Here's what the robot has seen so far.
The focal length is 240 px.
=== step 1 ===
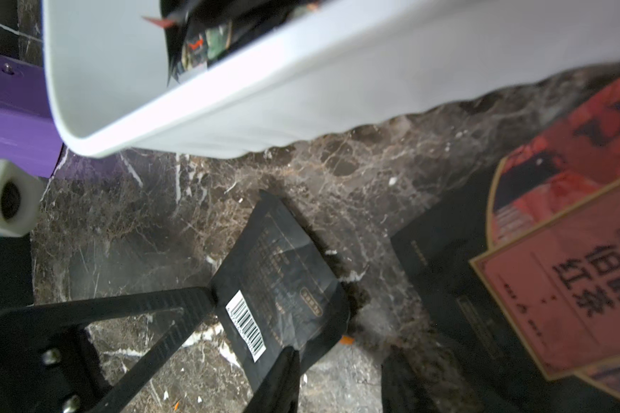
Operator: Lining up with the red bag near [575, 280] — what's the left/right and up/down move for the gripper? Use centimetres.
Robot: Right: 6.9cm, up: 4.2cm.
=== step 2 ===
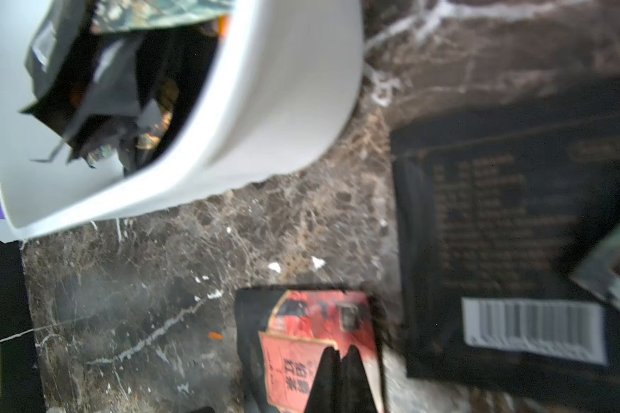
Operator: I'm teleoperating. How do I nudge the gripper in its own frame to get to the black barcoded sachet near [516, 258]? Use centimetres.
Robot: Right: 5.5cm, up: 4.4cm, back: 0.1cm.
